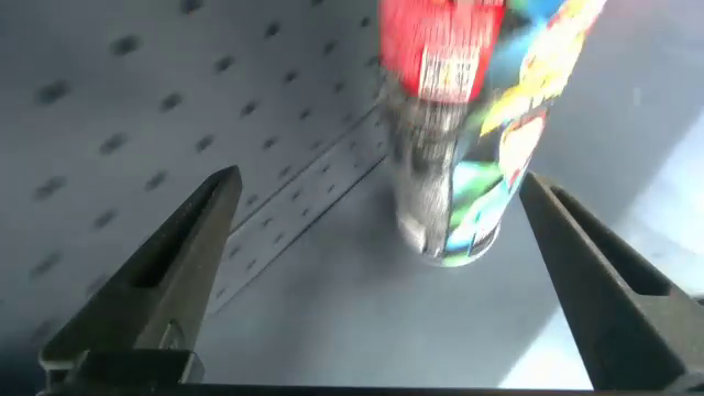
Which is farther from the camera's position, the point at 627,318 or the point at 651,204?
the point at 651,204

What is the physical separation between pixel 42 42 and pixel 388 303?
0.192 meters

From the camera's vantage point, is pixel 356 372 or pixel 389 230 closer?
pixel 356 372

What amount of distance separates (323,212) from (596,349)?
189mm

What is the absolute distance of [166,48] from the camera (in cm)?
11.8

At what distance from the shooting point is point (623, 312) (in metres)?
0.078

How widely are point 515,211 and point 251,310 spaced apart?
7.18 inches

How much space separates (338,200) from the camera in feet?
0.851

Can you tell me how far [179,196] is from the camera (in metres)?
0.158

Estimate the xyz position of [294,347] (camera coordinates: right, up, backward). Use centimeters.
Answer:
(-3.4, -8.6, -21.3)

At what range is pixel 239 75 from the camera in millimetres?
144

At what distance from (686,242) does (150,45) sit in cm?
29.5

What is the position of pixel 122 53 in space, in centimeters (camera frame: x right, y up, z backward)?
(-7.1, 4.6, -11.0)

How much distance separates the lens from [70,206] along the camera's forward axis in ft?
0.413

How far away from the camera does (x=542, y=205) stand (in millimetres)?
111

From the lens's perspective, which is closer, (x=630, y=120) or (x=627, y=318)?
(x=627, y=318)

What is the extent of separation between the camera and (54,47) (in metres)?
0.097

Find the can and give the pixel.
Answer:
(462, 143)
